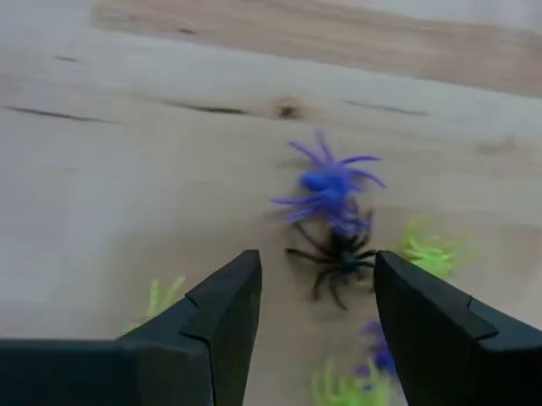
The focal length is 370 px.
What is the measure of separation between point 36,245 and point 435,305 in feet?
0.368

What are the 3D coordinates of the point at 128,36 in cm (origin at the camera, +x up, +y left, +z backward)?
(5.1, 4.4, -11.5)

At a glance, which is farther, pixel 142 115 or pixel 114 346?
pixel 142 115

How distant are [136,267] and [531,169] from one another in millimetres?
134

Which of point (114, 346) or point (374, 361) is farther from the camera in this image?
point (374, 361)

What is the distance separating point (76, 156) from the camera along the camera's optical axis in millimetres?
114

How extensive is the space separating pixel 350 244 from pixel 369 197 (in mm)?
16

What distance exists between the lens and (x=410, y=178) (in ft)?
0.388

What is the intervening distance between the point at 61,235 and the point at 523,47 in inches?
6.40

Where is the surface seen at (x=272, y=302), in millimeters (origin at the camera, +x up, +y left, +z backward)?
(-32, -1, -116)

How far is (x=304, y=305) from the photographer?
117 mm

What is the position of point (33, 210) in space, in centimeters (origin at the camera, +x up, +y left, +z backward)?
(-0.2, 7.2, -11.3)

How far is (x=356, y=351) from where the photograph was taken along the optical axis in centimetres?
11.7

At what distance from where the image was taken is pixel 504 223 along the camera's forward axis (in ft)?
0.393

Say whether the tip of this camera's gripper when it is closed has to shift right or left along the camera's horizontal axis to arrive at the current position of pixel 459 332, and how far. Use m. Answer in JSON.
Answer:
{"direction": "right", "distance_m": 0.017}

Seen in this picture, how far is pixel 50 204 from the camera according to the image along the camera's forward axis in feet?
0.373

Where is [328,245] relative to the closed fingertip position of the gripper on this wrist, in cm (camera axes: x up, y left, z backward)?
(0.6, -0.3, -0.8)

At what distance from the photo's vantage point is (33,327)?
0.372ft

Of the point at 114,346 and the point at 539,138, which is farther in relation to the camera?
the point at 539,138

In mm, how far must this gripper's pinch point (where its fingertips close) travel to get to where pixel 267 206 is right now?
26

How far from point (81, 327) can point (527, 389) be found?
0.377 feet

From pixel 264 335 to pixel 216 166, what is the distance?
5.6 cm

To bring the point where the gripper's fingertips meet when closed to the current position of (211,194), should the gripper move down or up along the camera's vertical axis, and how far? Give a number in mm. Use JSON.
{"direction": "up", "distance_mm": 23}

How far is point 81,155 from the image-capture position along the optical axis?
0.374ft

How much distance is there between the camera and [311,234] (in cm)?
11.7
